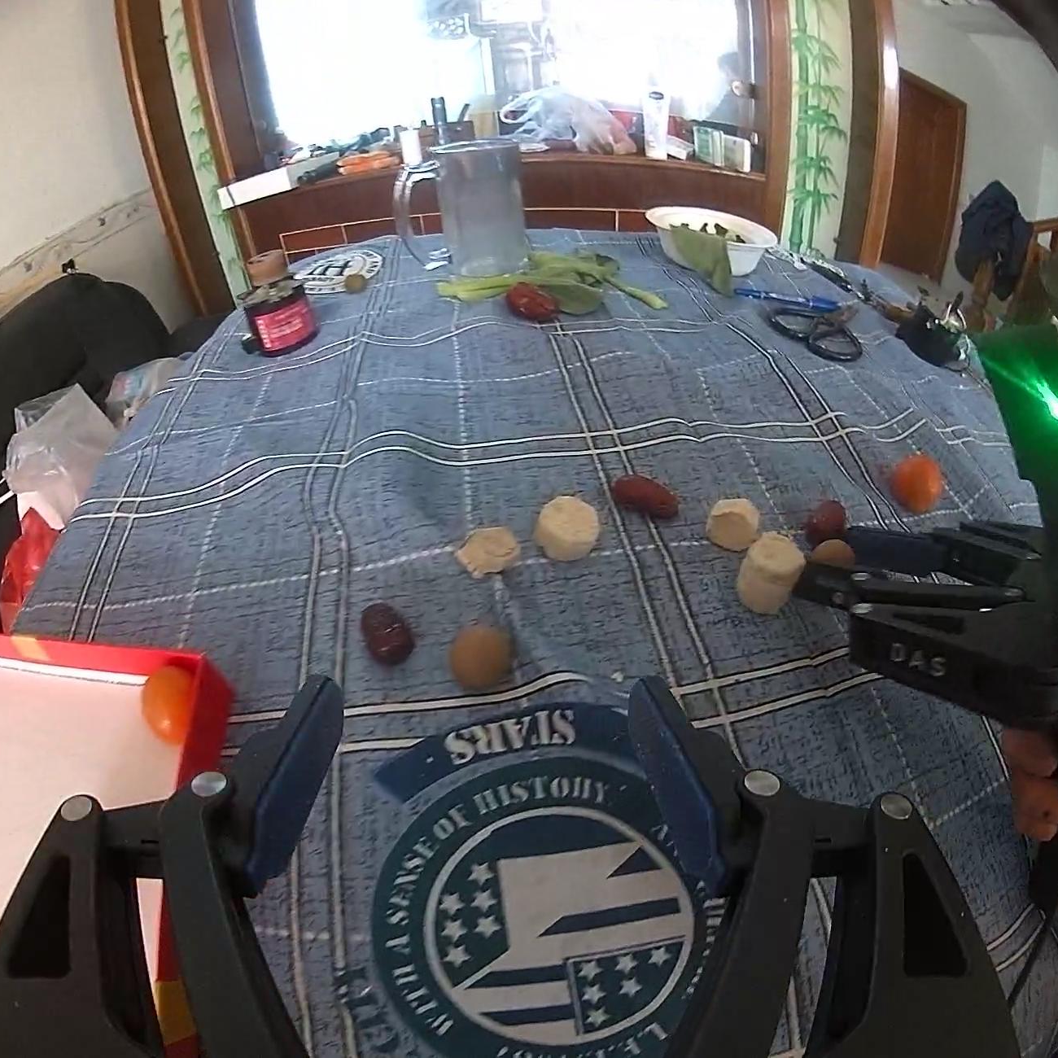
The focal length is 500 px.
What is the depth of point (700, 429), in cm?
27.0
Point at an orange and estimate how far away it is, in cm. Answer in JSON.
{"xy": [170, 701], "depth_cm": 15.6}
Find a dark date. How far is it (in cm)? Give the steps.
Pixel: (387, 631)
Edges: (376, 602), (397, 665)
Span in pixels = √((397 − 376)² + (665 − 602)²) = 66 px
True span ≈ 2.6 cm
Distance from the camera = focal length × true span / span in pixels = 500 × 2.6 / 66 = 19.7 cm
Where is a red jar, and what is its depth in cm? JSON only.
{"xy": [280, 322], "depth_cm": 37.3}
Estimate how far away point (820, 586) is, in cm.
16.6
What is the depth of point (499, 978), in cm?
11.3
